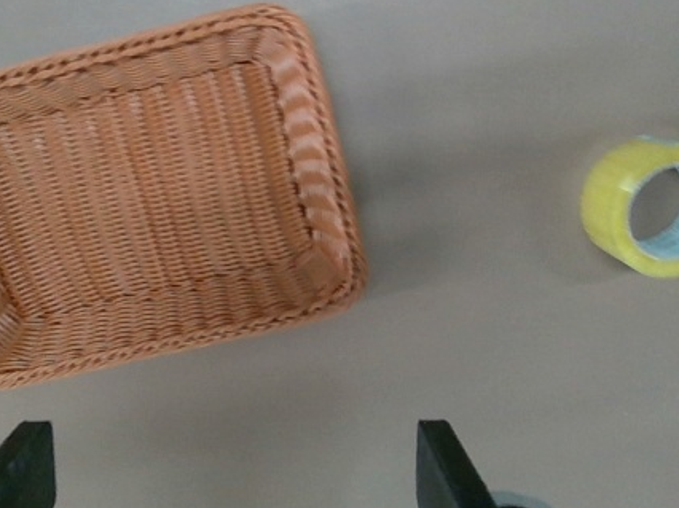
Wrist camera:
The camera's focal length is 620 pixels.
how far till the fingertips are even with the brown basket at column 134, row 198
Roughly is fine.
Answer:
15 in.
Which way should you move, and how far in each direction, so you point directly at the brown basket? Roughly is fine.
Answer:
4 in to the left, 1 in up.
